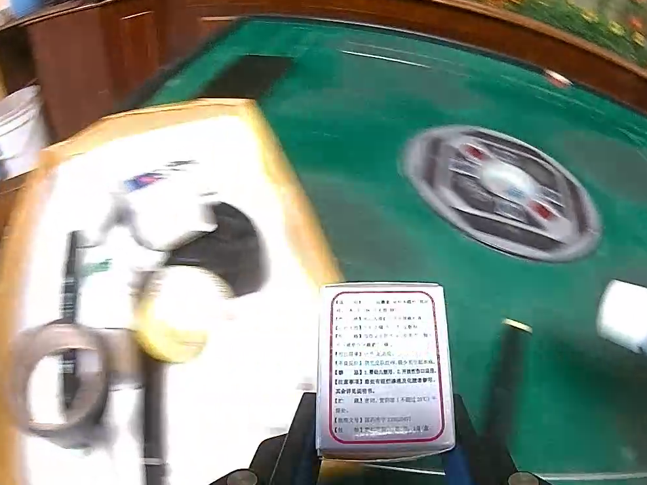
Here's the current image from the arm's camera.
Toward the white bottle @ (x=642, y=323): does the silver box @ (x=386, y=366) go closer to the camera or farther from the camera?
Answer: Farther.
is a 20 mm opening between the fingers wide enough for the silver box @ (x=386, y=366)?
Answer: No.
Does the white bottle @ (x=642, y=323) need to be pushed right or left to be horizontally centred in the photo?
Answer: Left.
